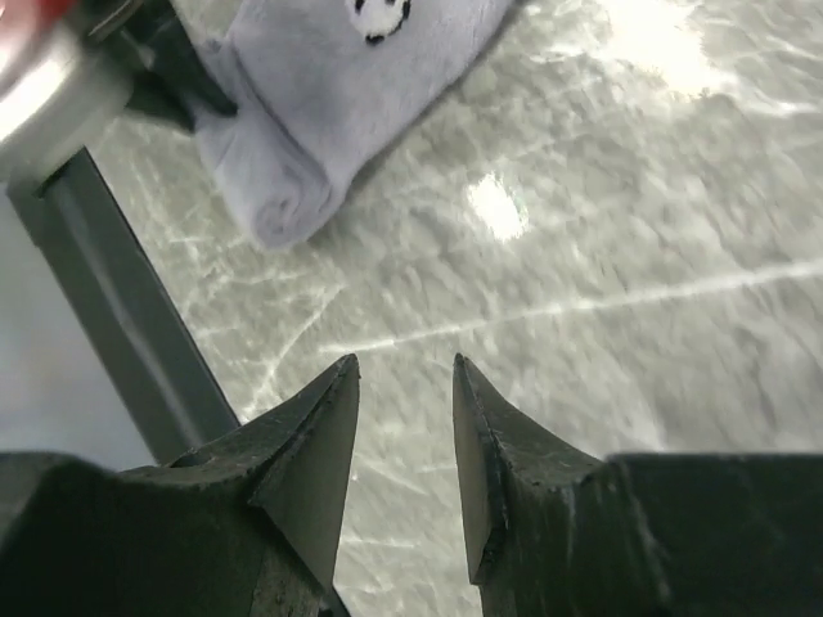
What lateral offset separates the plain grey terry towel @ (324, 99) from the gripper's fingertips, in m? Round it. left: 0.05 metres
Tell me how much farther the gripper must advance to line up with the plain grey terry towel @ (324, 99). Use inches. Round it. about 7 inches
